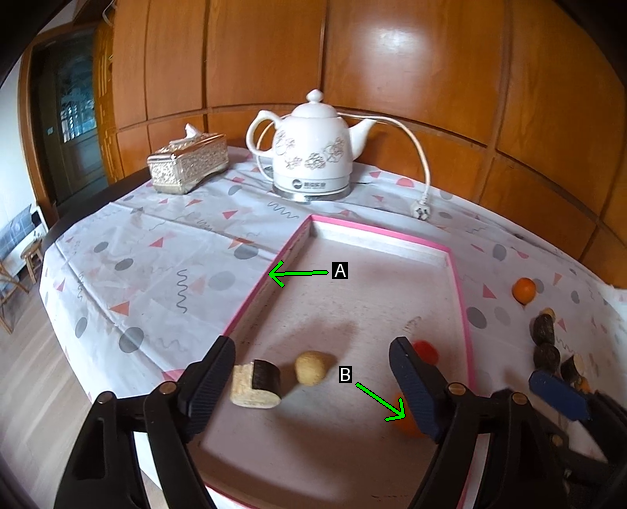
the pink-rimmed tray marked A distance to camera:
22.8 centimetres
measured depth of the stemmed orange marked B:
13.2 centimetres
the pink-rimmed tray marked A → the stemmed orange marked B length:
16.8 centimetres
